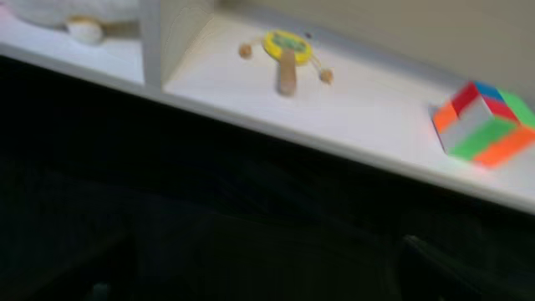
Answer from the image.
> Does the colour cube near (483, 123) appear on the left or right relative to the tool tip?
Right.
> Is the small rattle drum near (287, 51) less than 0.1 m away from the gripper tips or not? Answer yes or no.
No.
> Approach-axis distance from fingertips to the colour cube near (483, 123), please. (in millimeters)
132 mm.
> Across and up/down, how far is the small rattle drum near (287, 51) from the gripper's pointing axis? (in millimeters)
17 mm right, then 35 mm up.
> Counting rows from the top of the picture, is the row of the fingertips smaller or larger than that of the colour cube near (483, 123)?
Larger.
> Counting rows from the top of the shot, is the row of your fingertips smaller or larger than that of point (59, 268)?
Smaller.
